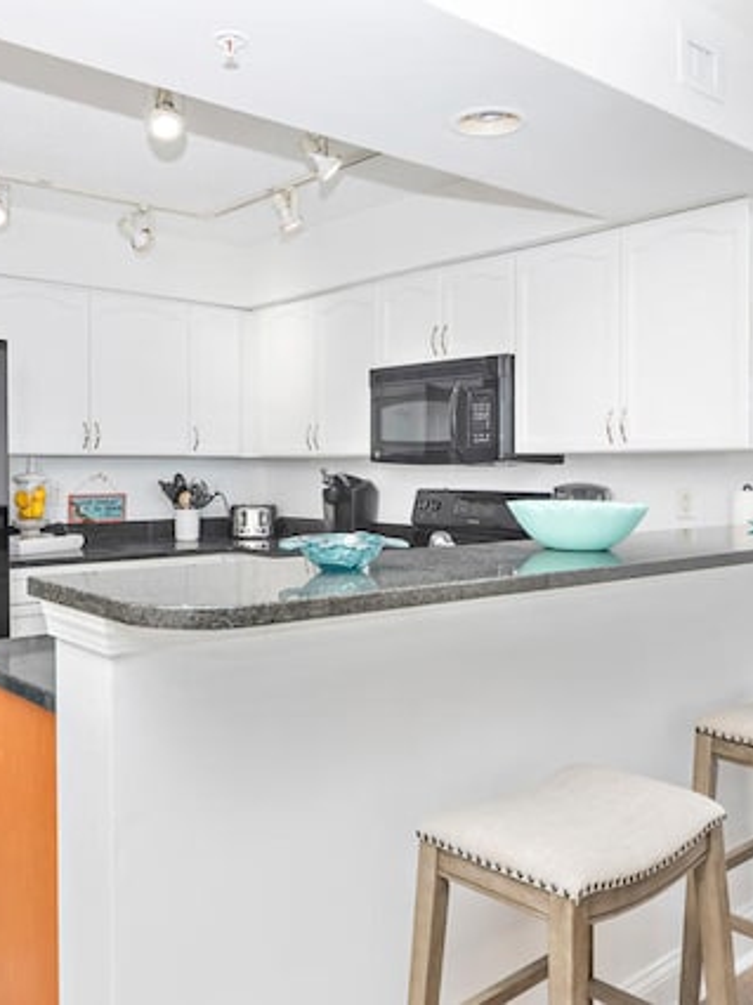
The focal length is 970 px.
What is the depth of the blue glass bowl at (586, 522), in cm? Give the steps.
Edge pixels: (509, 511), (646, 515)
Physical span ≈ 28.8 cm
Apparent span = √((646 - 509)² + (515 - 511)²) = 137 px
Distance = focal length × physical span / apparent span = 970 × 28.8 / 137 = 203.9 cm
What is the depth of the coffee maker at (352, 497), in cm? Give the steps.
Edge pixels: (347, 473), (347, 532)
Physical span ≈ 28.2 cm
Apparent span = 532 - 473 = 59 px
Distance = focal length × physical span / apparent span = 970 × 28.2 / 59 = 463.6 cm
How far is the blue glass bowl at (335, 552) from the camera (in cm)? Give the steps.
Edge pixels: (278, 547), (409, 547)
Physical span ≈ 22.1 cm
Apparent span = 409 - 278 = 131 px
Distance = focal length × physical span / apparent span = 970 × 22.1 / 131 = 163.6 cm
